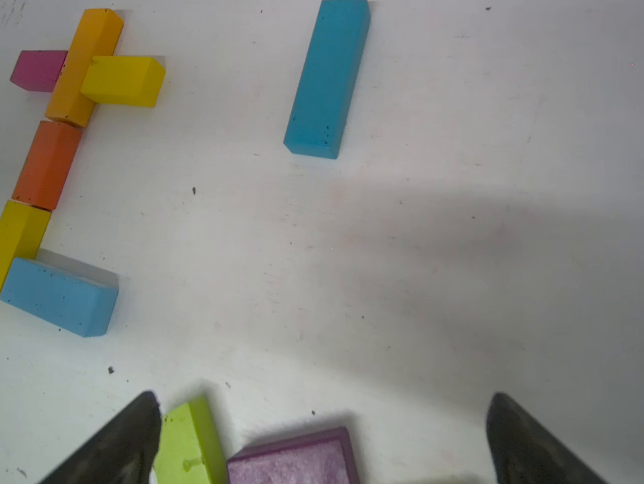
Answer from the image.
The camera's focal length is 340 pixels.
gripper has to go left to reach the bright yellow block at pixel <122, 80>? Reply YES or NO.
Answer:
YES
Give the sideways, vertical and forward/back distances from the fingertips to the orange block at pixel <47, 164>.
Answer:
196 millimeters left / 10 millimeters up / 173 millimeters forward
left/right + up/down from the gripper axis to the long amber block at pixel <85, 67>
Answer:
178 millimeters left / 67 millimeters up
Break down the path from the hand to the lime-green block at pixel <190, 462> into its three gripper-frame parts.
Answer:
62 millimeters left / 87 millimeters down / 36 millimeters forward
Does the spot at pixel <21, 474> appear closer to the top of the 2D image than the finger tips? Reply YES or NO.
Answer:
NO
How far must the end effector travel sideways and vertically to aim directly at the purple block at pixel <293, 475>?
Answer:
10 millimeters left / 77 millimeters down
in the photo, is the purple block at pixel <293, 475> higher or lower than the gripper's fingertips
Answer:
lower
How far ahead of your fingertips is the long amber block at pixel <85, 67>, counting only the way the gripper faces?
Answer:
216 millimeters
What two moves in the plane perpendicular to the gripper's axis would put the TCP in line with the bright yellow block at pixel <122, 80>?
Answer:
140 millimeters left / 61 millimeters up
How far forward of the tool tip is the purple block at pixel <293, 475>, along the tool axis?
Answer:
26 millimeters
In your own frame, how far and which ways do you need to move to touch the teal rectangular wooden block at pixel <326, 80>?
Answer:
5 millimeters right / 66 millimeters up / 143 millimeters forward
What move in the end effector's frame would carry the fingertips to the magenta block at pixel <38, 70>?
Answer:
228 millimeters left / 64 millimeters up / 232 millimeters forward
